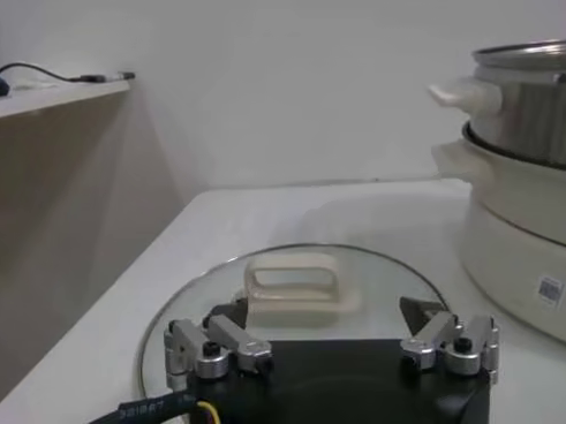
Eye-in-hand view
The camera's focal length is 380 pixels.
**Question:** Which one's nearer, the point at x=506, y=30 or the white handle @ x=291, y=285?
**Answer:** the white handle @ x=291, y=285

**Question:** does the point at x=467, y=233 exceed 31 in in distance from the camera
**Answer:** no

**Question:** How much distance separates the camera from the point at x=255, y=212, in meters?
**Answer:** 0.611 m

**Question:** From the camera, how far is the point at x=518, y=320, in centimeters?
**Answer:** 32.2 cm

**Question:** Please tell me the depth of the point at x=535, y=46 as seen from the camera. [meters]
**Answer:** 0.395 m

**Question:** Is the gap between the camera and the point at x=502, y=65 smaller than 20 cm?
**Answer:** no

